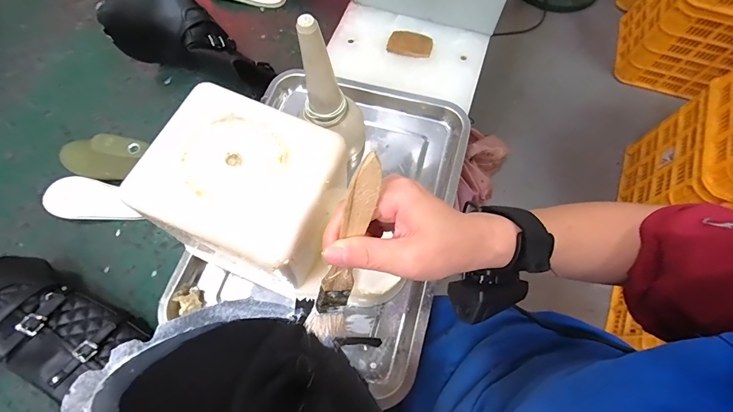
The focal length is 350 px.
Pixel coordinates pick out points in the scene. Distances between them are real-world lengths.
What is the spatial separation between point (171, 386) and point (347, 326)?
0.744 ft

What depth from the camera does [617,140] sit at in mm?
1511

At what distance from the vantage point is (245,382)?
0.220 metres

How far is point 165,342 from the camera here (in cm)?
20.7

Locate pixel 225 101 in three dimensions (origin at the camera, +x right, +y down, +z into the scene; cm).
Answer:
(-12.3, -9.1, 30.7)

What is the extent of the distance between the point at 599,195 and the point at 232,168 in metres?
1.536

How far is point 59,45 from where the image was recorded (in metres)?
0.625

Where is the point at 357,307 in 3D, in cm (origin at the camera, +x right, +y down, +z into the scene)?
(-1.1, 11.7, 40.8)

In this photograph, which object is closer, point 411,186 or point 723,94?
point 411,186

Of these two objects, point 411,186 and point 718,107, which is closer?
point 411,186

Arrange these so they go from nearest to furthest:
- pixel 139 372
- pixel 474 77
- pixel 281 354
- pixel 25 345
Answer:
1. pixel 139 372
2. pixel 281 354
3. pixel 25 345
4. pixel 474 77

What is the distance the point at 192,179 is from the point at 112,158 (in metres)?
0.277

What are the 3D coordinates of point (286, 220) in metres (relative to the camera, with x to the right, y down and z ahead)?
(-0.062, 0.012, 0.276)

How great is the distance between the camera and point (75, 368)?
38.6 centimetres

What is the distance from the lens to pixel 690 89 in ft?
5.125

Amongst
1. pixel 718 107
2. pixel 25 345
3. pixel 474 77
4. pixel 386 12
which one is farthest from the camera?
pixel 718 107

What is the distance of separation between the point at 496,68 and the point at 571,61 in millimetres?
370

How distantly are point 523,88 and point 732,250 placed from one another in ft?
5.149

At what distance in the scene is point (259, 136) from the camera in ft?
0.973

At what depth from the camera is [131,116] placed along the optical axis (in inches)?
22.60

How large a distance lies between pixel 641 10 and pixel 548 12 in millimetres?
382

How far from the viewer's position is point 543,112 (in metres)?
1.546

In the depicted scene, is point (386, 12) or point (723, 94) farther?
point (723, 94)
